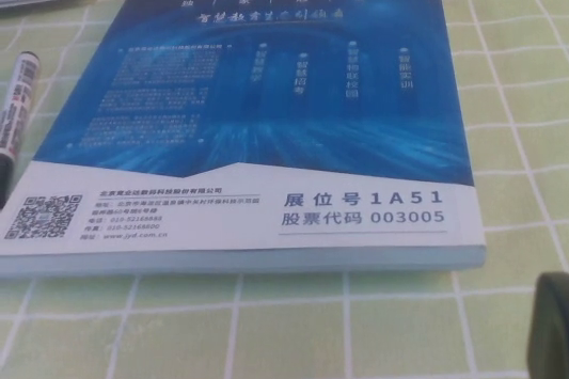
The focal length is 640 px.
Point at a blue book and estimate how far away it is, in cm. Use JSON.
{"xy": [259, 119], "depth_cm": 32.1}
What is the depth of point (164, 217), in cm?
27.8
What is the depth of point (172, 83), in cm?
35.0
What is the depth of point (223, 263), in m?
0.270
